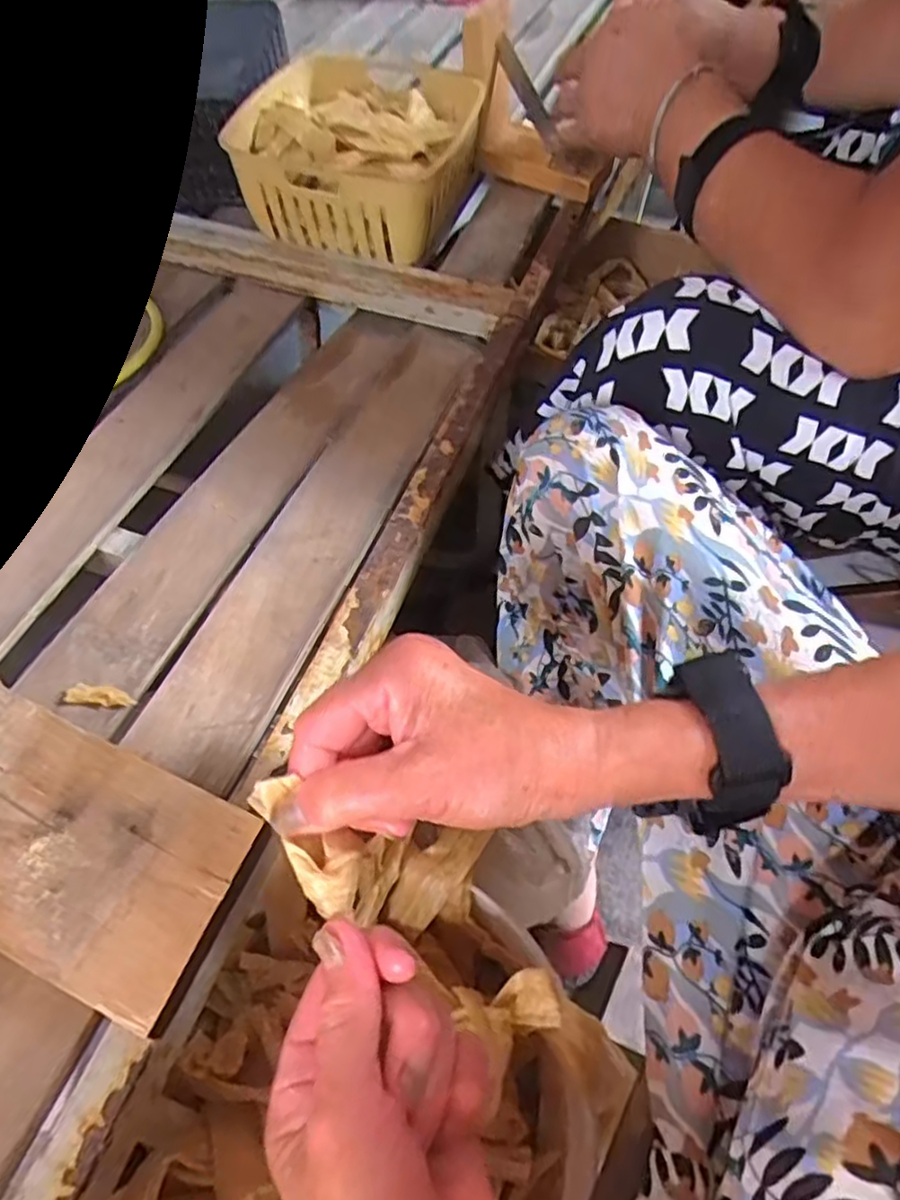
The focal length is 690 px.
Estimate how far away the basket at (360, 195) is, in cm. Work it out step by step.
Edge pixels: (218, 142), (477, 142)
Physical size ~ 22.3 cm
Size in the image = 477 - 218 = 259 px
Depth = focal length * physical size / size in the image = 690 * 22.3 / 259 = 59.4 cm
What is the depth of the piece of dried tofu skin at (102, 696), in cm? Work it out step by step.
Edge pixels: (61, 693), (136, 700)
Physical size ~ 3.8 cm
Size in the image = sqrt((136 - 61)**2 + (700 - 693)**2) = 75 px
Depth = focal length * physical size / size in the image = 690 * 3.8 / 75 = 35.0 cm
